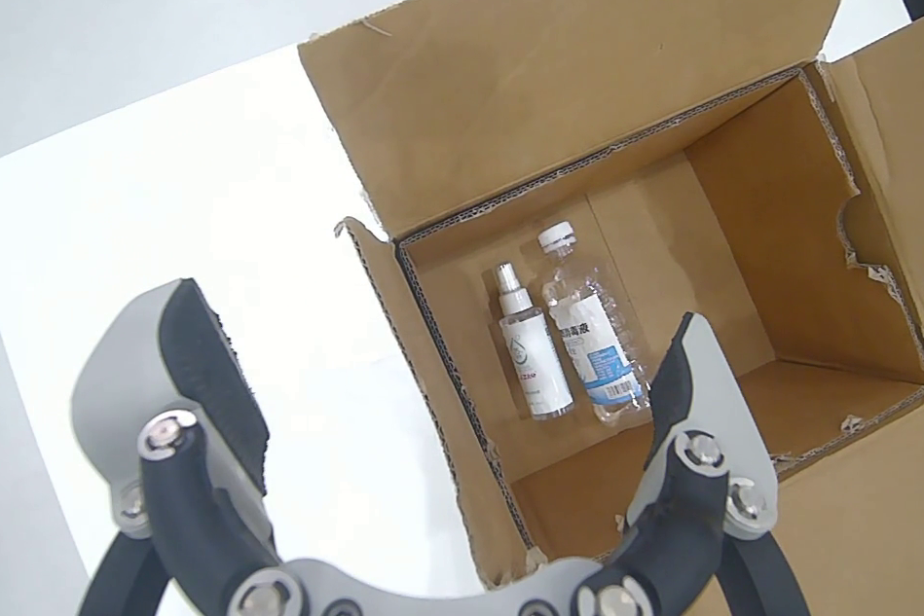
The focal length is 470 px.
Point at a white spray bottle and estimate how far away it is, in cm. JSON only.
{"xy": [532, 349], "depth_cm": 39.9}
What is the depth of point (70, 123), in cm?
104.9
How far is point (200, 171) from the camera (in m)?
0.435
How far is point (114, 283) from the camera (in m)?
0.428
